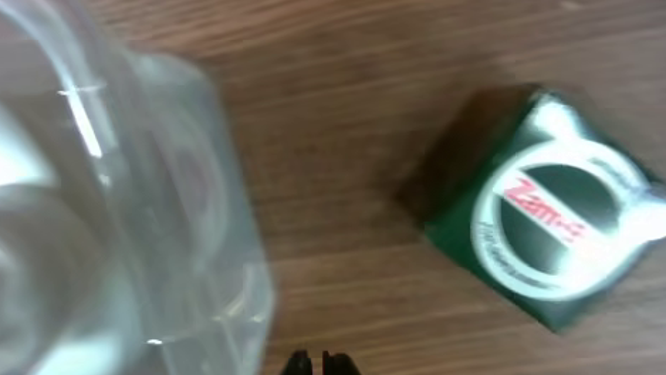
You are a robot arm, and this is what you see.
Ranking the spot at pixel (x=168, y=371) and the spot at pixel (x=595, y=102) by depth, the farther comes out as the spot at pixel (x=168, y=371).
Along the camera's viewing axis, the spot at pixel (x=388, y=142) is 0.177 meters out.
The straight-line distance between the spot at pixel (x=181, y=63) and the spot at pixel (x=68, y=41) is 0.091 meters.
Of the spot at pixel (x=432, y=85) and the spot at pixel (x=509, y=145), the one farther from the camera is the spot at pixel (x=432, y=85).
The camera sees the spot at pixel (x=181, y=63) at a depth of 0.175 meters.
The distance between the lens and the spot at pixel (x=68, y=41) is 0.086 meters.
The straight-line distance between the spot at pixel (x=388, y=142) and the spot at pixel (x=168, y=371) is 0.143 meters.
